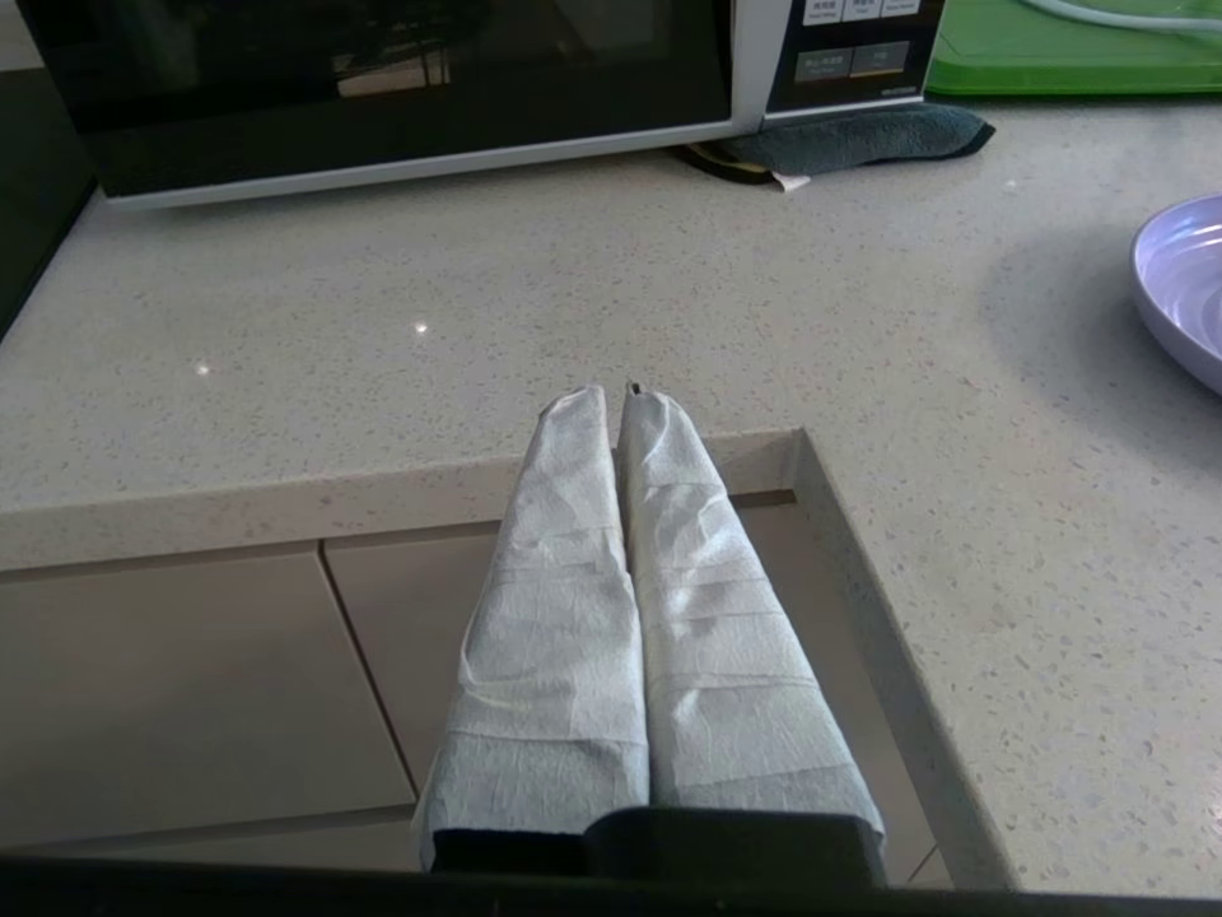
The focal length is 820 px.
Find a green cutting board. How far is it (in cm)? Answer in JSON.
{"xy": [1012, 52], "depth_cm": 54.8}
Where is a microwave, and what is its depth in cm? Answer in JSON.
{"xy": [237, 97], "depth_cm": 42.4}
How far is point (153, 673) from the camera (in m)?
0.41
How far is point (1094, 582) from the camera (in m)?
0.28
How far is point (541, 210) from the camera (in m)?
0.48
